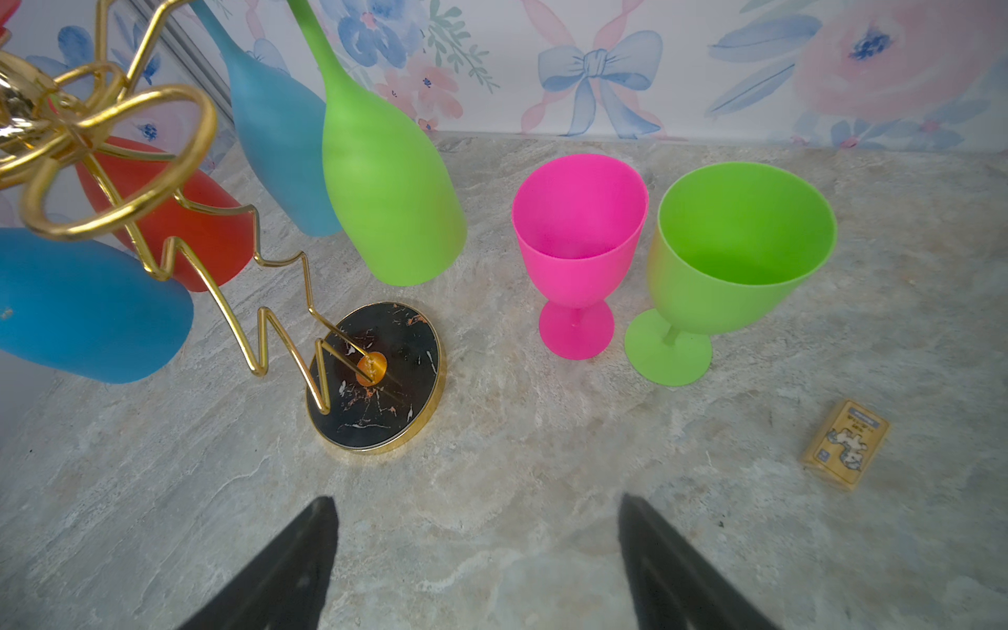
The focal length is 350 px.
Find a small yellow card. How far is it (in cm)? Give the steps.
Position in the image: (841, 451)
Edge pixels: (825, 477), (867, 409)
Apparent size = sqrt((867 - 825)^2 + (477 - 409)^2) = 80 px
True size: about 6.0 cm
Depth = focal length * true size / apparent size = 350 * 6.0 / 80 = 26.2 cm
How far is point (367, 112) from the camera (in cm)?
18.6
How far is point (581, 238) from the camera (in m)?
0.289
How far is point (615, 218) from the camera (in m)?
0.257
